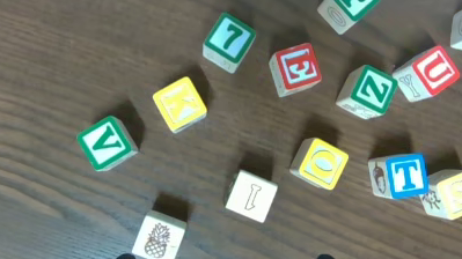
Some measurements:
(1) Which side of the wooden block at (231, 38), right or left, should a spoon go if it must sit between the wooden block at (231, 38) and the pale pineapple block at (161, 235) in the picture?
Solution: Left.
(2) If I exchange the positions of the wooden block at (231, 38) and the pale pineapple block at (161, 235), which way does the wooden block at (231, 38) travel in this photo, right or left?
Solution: Left.
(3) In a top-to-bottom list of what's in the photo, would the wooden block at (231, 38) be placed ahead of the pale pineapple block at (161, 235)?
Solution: Yes.
